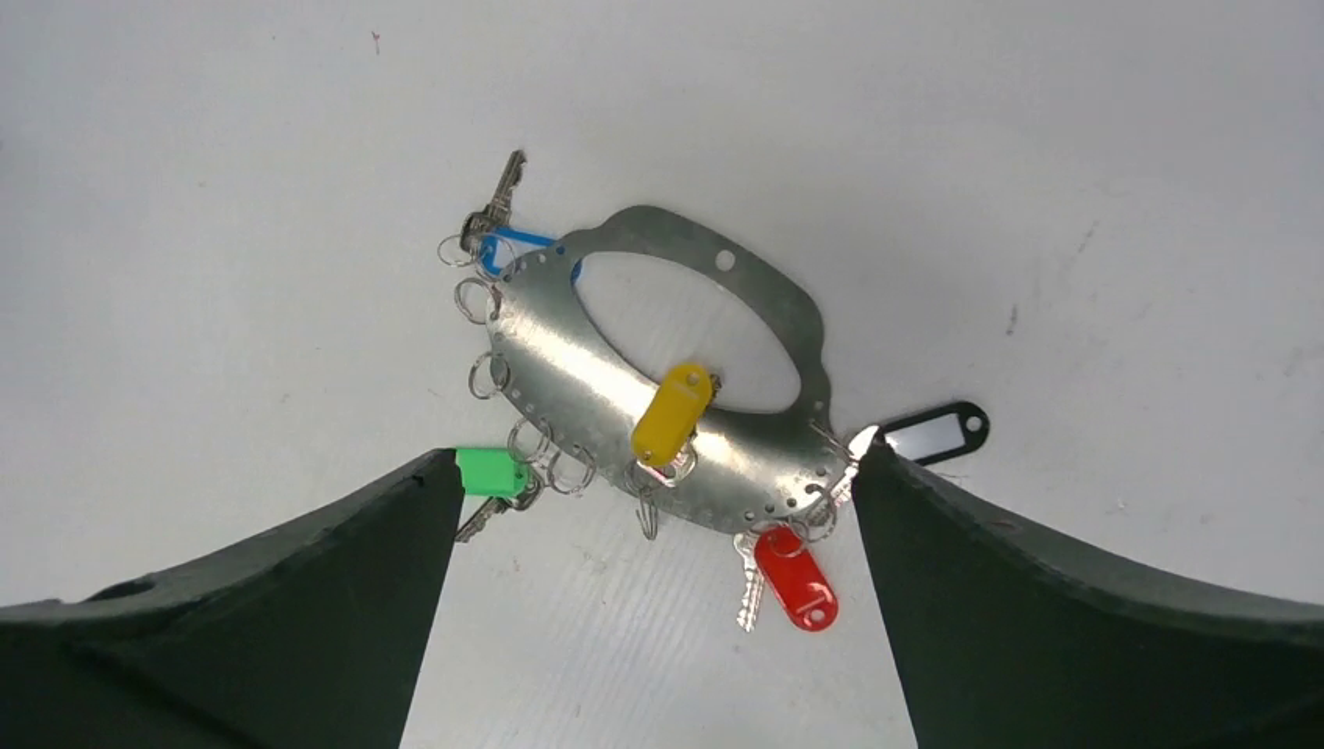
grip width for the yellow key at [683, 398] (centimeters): 2.2
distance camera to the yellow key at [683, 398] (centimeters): 29.8
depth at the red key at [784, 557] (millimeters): 293
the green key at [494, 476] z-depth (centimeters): 32.0
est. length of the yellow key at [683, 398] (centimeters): 5.1
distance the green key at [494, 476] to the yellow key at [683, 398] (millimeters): 99
